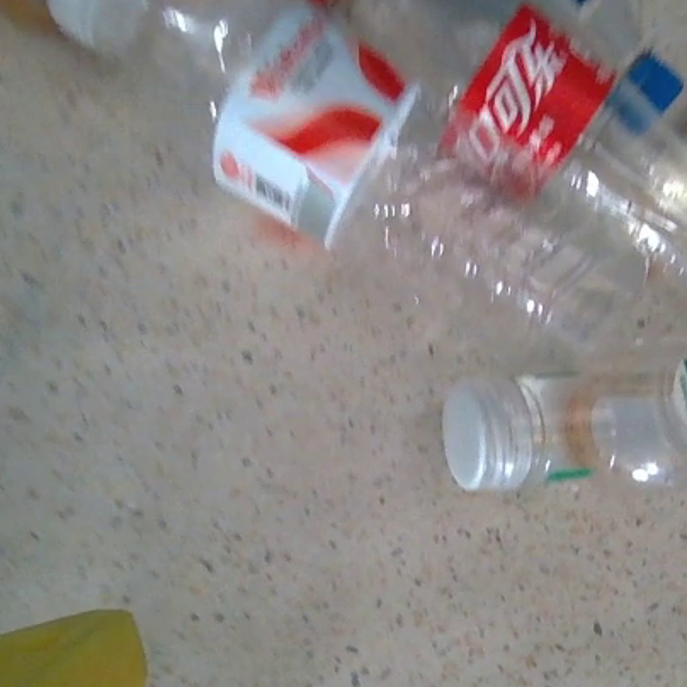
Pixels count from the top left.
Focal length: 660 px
Set the gripper width for the red label at (533, 97): how wide is it?
A. 0.151 metres B. 0.045 metres C. 0.101 metres D. 0.067 metres
B.
